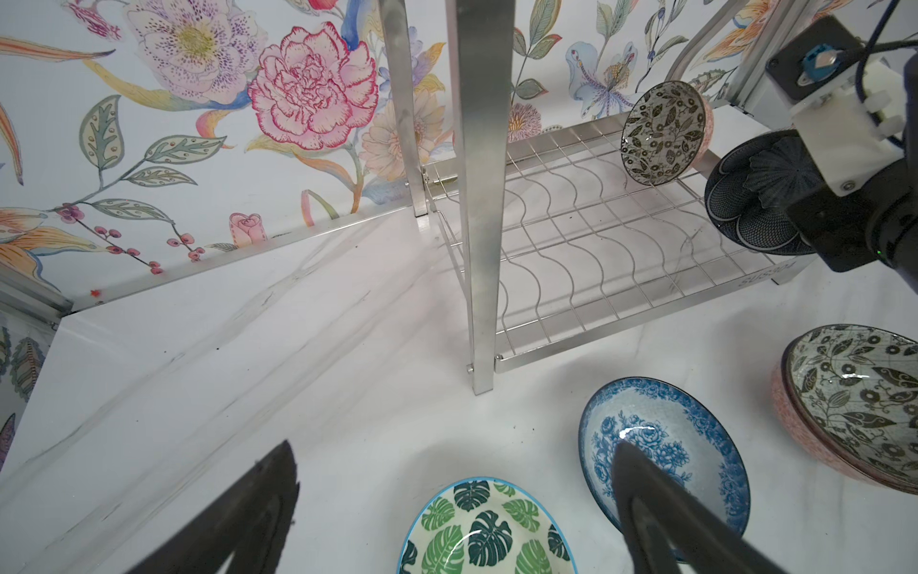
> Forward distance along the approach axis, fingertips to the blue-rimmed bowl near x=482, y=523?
The blue-rimmed bowl near x=482, y=523 is 9.3 cm ahead.
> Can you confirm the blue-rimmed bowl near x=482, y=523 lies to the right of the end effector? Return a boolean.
true
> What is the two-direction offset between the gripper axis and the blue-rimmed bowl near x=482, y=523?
It's 2.5 cm to the right and 20.1 cm down in the gripper's frame.
